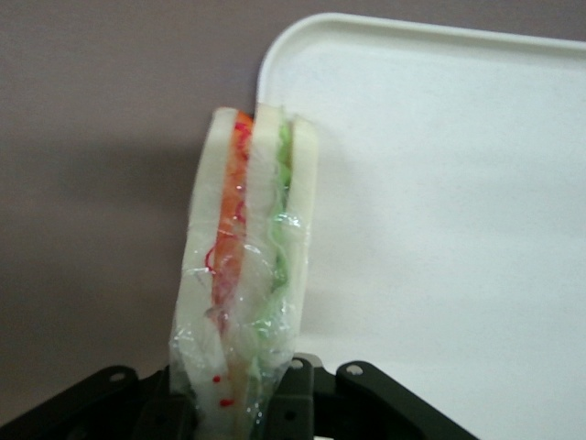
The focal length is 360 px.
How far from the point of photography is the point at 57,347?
0.22 metres

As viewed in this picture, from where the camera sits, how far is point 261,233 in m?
0.12

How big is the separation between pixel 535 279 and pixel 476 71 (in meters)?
0.12

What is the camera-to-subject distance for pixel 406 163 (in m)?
0.19

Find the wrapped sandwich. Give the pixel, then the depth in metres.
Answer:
(245, 276), 0.112 metres

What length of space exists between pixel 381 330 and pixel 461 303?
0.05 metres

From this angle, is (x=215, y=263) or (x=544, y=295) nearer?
(x=215, y=263)

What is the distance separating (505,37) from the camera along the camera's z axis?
0.17 m

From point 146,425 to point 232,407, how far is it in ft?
0.08

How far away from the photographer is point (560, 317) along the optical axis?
8.25 inches

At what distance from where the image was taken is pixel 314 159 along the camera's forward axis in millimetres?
135

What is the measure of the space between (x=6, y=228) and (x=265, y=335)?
0.18m

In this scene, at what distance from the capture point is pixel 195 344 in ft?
0.34

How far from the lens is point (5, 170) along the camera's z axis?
0.19 meters

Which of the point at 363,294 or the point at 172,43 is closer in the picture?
the point at 172,43

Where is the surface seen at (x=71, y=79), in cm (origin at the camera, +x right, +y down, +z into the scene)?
(-11.4, -7.4, 18.0)

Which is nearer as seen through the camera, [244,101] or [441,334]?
[244,101]

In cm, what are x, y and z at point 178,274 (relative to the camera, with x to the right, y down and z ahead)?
(-6.8, 2.9, 20.6)
